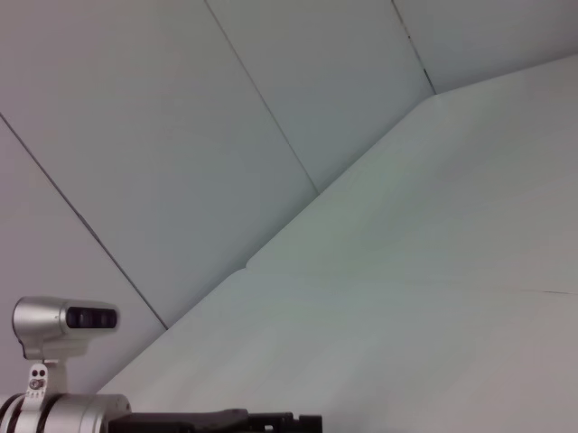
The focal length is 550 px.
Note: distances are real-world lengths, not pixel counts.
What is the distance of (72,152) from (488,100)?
2.274ft

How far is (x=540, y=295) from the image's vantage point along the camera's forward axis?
472mm

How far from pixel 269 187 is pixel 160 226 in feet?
0.707

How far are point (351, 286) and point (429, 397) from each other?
236 mm

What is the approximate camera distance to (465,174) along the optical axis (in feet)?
2.493

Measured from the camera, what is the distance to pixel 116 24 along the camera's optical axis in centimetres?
84.3

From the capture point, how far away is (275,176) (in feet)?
3.283

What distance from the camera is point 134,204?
0.862 metres

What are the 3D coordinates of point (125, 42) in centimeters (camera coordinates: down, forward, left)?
(-27.1, 85.1, 26.1)

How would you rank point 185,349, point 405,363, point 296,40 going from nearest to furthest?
1. point 405,363
2. point 185,349
3. point 296,40

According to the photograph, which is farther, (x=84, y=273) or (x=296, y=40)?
(x=296, y=40)

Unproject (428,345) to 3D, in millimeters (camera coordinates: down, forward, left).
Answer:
(115, 493, -120)

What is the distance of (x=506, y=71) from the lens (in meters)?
1.033

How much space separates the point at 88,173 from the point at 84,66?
0.522ft

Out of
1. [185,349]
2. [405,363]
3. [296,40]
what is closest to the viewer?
[405,363]

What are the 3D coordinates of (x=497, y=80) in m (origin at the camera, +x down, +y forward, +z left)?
(-0.259, 1.036, -0.381)

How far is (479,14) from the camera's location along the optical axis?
100.2cm

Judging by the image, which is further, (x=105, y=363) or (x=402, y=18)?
(x=402, y=18)

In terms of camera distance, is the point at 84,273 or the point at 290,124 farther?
the point at 290,124

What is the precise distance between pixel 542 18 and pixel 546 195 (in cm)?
47.3

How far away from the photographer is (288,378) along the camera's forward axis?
0.572 metres

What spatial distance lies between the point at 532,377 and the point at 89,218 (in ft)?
2.142

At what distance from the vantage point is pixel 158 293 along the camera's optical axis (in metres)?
0.886
